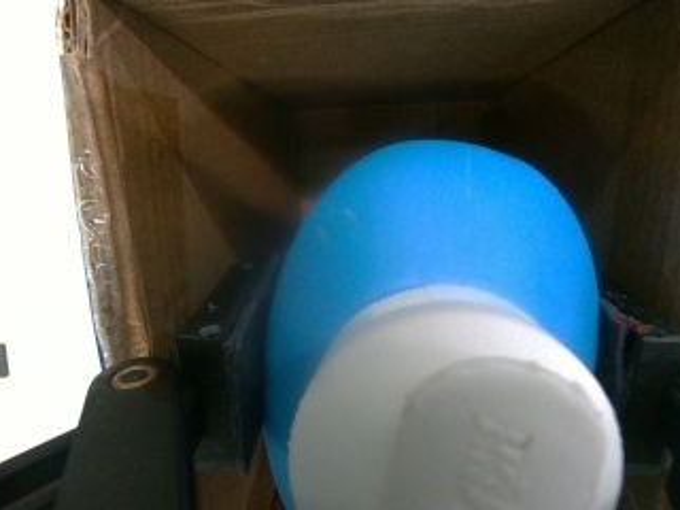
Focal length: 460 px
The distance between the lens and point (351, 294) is 7.2 cm.
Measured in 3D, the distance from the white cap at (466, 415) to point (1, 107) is 30.6 cm.
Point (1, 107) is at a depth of 26.1 cm.
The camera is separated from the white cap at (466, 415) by 5.0 cm.
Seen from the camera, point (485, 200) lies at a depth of 7.4 cm.
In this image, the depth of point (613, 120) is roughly 8.4 cm.
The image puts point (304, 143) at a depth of 23.8 cm.
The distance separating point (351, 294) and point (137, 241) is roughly 3.8 cm.
